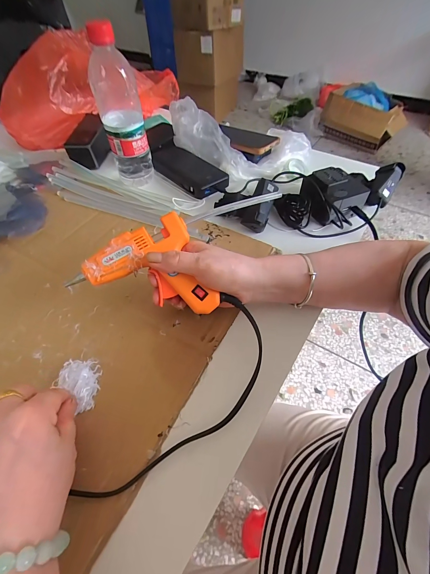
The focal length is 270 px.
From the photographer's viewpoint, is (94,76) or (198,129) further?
(198,129)

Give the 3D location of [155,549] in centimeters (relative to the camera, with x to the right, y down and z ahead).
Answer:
(-4.6, 20.3, 21.0)

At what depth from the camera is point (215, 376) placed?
0.29 metres

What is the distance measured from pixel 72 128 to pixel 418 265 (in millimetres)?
692

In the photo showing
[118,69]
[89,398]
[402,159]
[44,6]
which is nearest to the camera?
[89,398]

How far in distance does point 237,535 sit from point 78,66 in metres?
1.26

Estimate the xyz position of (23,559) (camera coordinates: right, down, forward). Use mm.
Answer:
(-105, 149, 149)

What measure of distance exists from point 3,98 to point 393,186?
79.7cm

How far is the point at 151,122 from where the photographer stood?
663 mm

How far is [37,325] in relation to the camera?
32.3cm

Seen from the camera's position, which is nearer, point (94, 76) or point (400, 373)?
point (400, 373)

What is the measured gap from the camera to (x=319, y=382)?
3.477 ft

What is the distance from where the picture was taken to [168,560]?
0.21 metres

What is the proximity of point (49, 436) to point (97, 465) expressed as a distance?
0.07 metres

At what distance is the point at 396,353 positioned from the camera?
1.13 m

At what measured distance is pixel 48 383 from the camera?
10.89 inches

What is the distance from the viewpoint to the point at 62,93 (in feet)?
1.85

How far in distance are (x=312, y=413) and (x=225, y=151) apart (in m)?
0.47

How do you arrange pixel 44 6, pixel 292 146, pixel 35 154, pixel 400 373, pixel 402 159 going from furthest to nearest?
1. pixel 402 159
2. pixel 44 6
3. pixel 35 154
4. pixel 292 146
5. pixel 400 373

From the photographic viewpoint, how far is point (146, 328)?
0.32 m

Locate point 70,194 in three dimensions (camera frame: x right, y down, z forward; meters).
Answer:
(-0.256, -0.164, 0.480)

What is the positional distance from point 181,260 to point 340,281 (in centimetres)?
17.7
